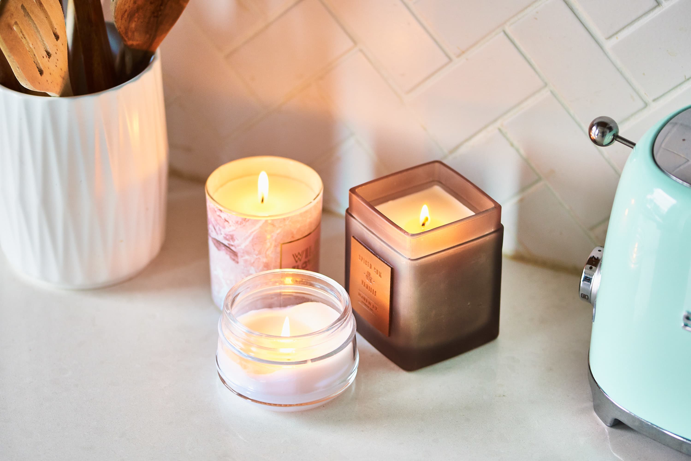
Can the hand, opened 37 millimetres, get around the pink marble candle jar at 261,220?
no

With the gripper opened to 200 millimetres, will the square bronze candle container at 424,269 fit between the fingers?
yes

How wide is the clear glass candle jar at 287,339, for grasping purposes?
The clear glass candle jar at 287,339 measures 89 millimetres across.

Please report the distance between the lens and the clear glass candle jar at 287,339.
The z-distance from the camera to the clear glass candle jar at 287,339 is 686 millimetres.

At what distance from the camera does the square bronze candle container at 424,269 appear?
Seen from the camera, the square bronze candle container at 424,269 lies at a depth of 707 millimetres.

